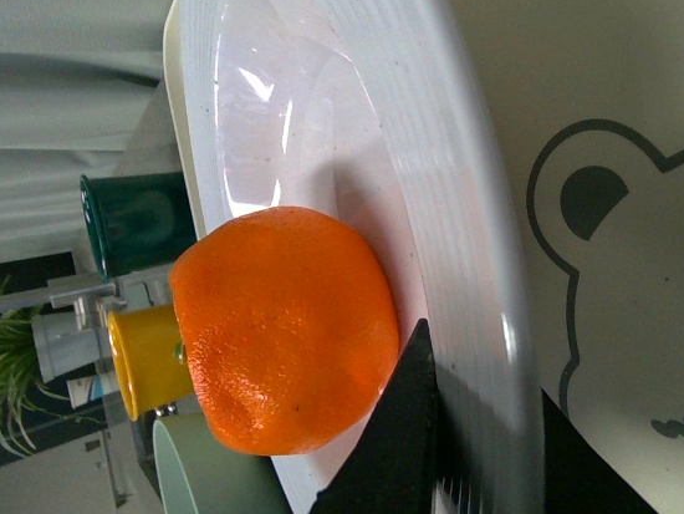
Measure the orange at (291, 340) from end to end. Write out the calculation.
True span ~ 6.6 cm
Edges: (259, 212), (318, 446)
Span in the image = sqrt((318 - 259)**2 + (446 - 212)**2) = 241 px
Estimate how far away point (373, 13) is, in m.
0.069
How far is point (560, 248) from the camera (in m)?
0.113
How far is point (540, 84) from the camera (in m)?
0.109
